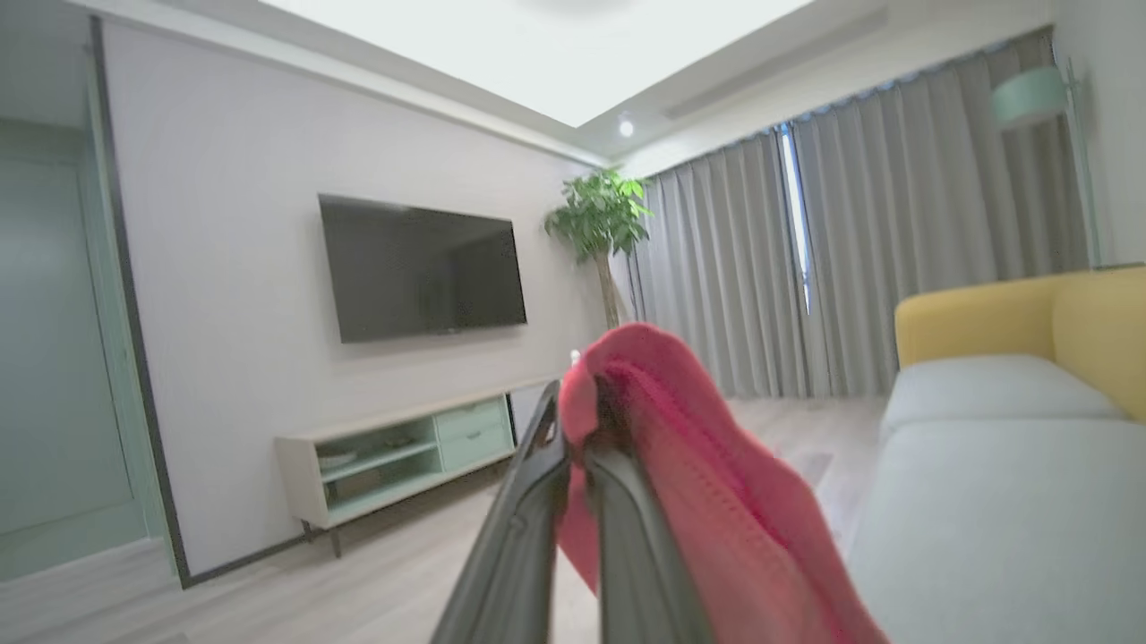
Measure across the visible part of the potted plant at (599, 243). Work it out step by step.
Real span ≈ 67.4 cm
Opposite edges: (544, 225), (630, 254)
Span in the image = √((630 − 544)² + (254 − 225)²) = 91 px
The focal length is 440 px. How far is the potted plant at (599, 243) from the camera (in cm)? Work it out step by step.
Depth = focal length × real span / span in the image = 440 × 67.4 / 91 = 325.9 cm
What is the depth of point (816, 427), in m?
2.421
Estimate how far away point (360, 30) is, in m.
2.133
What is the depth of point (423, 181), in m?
2.568
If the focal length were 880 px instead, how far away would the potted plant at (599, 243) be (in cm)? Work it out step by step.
Depth = focal length × real span / span in the image = 880 × 67.4 / 91 = 651.8 cm
